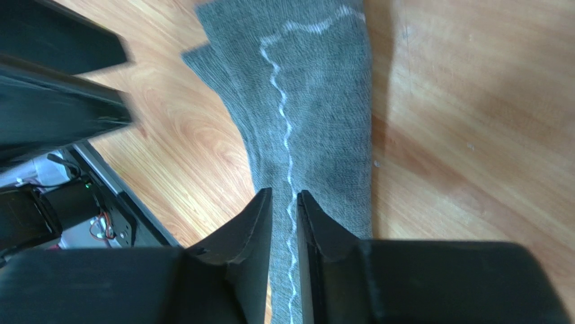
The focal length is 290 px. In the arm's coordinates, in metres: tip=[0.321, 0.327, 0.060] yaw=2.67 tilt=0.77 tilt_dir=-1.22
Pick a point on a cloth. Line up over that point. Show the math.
Cloth: pixel (282, 62)
Where the gripper would land: (311, 174)
Gap right in the image ≈ -0.024 m
Gap up in the image ≈ 0.062 m
Image right, in the arm's axes = (cos(yaw), sin(yaw)) = (cos(2.67), sin(2.67)) = (-0.891, 0.454)
Image up, in the arm's axes = (-sin(yaw), cos(yaw)) = (-0.454, -0.891)
Move = gap right × image right + gap up × image up = -0.024 × (-0.891, 0.454) + 0.062 × (-0.454, -0.891) = (-0.007, -0.066) m
Goal = tip + move = (0.321, 0.327) + (-0.007, -0.066) = (0.314, 0.261) m
Length of the move = √((-0.007)² + (-0.066)²) = 0.066 m
Lined up to begin with (within 0.02 m)? 0.066 ≥ 0.02, so no
